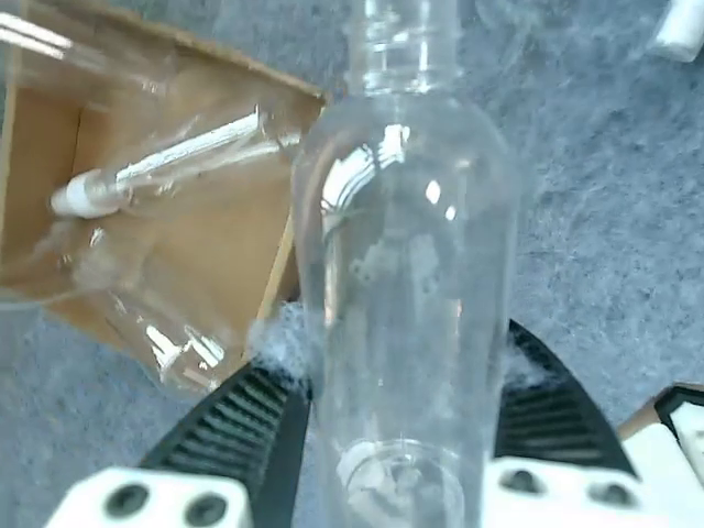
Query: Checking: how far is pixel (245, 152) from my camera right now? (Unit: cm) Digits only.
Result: 23.4
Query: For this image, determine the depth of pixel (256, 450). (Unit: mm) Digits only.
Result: 93
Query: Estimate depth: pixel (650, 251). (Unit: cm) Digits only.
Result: 21.2
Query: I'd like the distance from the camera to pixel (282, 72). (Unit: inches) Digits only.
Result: 9.2
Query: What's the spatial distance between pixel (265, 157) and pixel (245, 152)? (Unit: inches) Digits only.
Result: 0.4
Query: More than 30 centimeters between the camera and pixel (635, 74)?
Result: No.
